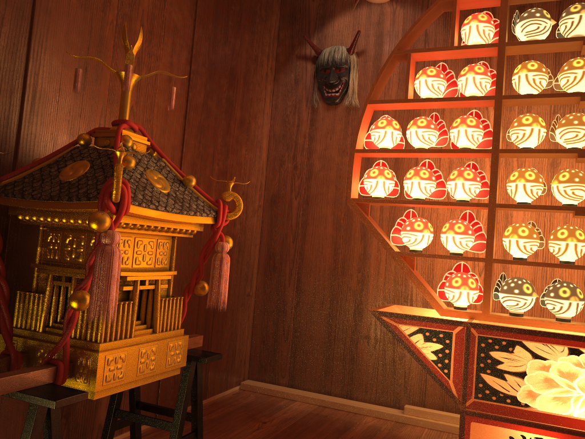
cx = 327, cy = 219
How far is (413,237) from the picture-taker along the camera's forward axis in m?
2.12

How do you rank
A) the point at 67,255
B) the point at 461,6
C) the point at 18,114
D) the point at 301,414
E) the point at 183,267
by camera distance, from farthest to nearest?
the point at 301,414 → the point at 183,267 → the point at 461,6 → the point at 18,114 → the point at 67,255

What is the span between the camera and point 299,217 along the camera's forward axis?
3.02 meters

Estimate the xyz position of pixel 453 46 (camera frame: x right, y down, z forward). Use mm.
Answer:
(532, -730, 2133)

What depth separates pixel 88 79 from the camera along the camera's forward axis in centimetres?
186

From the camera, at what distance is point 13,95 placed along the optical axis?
1.59 meters

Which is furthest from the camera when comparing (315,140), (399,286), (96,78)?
(315,140)

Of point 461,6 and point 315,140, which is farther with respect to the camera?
point 315,140

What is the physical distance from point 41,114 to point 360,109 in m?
1.72

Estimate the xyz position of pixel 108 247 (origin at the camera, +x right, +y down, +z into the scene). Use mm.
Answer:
(-540, 68, 1245)

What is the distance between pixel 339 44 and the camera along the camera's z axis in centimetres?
302

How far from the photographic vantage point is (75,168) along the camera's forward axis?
57.4 inches

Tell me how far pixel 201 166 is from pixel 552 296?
1.69 metres

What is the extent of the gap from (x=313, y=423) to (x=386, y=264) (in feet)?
2.98

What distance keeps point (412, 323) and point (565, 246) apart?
2.11ft

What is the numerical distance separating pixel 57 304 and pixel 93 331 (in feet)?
0.62

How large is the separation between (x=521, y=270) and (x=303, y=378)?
4.42ft

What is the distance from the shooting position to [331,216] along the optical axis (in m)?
2.94

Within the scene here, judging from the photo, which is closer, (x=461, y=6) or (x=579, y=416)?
(x=579, y=416)

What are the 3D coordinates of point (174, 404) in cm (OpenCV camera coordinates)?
(-73, 88, 240)

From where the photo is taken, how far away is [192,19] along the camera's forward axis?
2.40 meters

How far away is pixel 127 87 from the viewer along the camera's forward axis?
4.86 feet

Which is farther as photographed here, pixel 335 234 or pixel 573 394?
pixel 335 234
